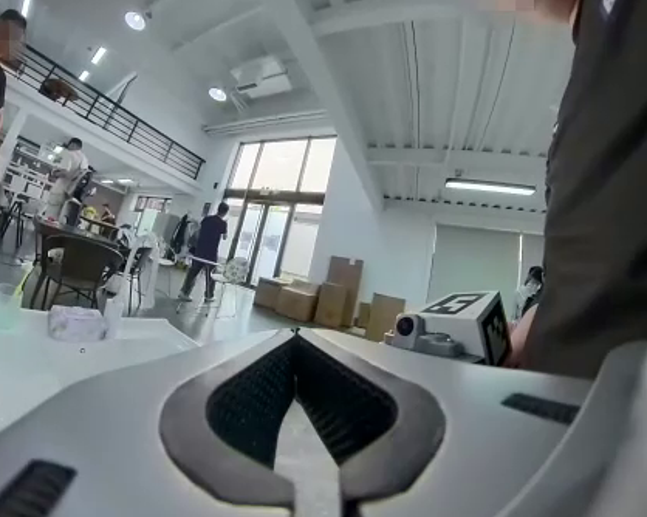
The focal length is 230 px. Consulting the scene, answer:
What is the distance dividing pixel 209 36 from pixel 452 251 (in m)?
7.167

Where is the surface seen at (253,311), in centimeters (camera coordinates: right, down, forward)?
(-110.6, 88.3, 368.2)

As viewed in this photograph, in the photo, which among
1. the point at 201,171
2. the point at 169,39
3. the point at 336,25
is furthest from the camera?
the point at 201,171

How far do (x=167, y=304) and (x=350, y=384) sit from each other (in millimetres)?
3244

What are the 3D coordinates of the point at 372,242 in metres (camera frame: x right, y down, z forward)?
(0.959, -0.305, 4.617)

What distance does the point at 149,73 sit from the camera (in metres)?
3.905

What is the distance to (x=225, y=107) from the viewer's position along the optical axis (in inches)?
244.23

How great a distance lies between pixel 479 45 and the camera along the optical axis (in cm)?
109.3

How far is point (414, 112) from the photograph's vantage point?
6.523 feet

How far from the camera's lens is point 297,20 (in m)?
1.003

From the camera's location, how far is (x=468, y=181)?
2.588m

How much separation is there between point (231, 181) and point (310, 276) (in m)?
3.927

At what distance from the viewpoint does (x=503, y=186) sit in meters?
2.500

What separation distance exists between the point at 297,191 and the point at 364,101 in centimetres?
380.7

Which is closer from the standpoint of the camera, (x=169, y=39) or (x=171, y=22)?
(x=171, y=22)

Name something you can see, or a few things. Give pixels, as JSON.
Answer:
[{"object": "cup", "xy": [6, 308]}]

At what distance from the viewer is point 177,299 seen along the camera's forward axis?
2901 mm

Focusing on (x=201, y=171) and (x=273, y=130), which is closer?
(x=273, y=130)
